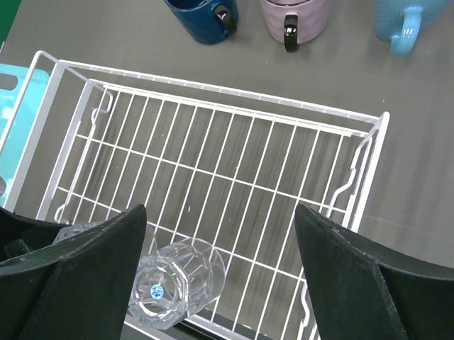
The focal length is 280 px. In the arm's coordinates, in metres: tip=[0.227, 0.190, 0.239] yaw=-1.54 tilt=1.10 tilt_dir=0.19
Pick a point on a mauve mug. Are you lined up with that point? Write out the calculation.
Mauve mug: at (295, 21)
Spot straight below the gripper: (271, 222)
Offset right in the picture ≈ 0.043 m
Offset up in the picture ≈ 0.222 m
Picture right, in the arm's axes = (cos(yaw), sin(yaw)) = (cos(-1.54), sin(-1.54)) = (0.031, -1.000)
Picture up, in the arm's axes = (-sin(yaw), cos(yaw)) = (1.000, 0.031)
Move = offset right · picture right + offset up · picture up = 0.043 · (0.031, -1.000) + 0.222 · (1.000, 0.031) = (0.223, -0.036) m
Goal = tip + move = (0.227, 0.190) + (0.223, -0.036) = (0.450, 0.154) m
Length of the move = √(0.223² + (-0.036)²) = 0.226 m
Lined up (within 0.02 m)? 0.226 ≥ 0.02, so no
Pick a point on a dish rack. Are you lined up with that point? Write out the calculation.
Dish rack: at (220, 161)
Spot straight below the gripper: (271, 222)
Offset right in the picture ≈ -0.070 m
Offset up in the picture ≈ 0.086 m
Picture right, in the arm's axes = (cos(yaw), sin(yaw)) = (cos(-1.54), sin(-1.54)) = (0.031, -1.000)
Picture up, in the arm's axes = (-sin(yaw), cos(yaw)) = (1.000, 0.031)
Move = offset right · picture right + offset up · picture up = -0.070 · (0.031, -1.000) + 0.086 · (1.000, 0.031) = (0.084, 0.073) m
Goal = tip + move = (0.227, 0.190) + (0.084, 0.073) = (0.311, 0.263) m
Length of the move = √(0.084² + 0.073²) = 0.111 m
Lined up (within 0.02 m)? 0.111 ≥ 0.02, so no
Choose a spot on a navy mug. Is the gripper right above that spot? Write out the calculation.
Navy mug: at (210, 20)
Spot straight below the gripper: (271, 222)
Offset right in the picture ≈ -0.067 m
Offset up in the picture ≈ 0.264 m
Picture right, in the arm's axes = (cos(yaw), sin(yaw)) = (cos(-1.54), sin(-1.54)) = (0.031, -1.000)
Picture up, in the arm's axes = (-sin(yaw), cos(yaw)) = (1.000, 0.031)
Move = offset right · picture right + offset up · picture up = -0.067 · (0.031, -1.000) + 0.264 · (1.000, 0.031) = (0.262, 0.075) m
Goal = tip + move = (0.227, 0.190) + (0.262, 0.075) = (0.489, 0.265) m
Length of the move = √(0.262² + 0.075²) = 0.273 m
Lined up (within 0.02 m)? 0.273 ≥ 0.02, so no
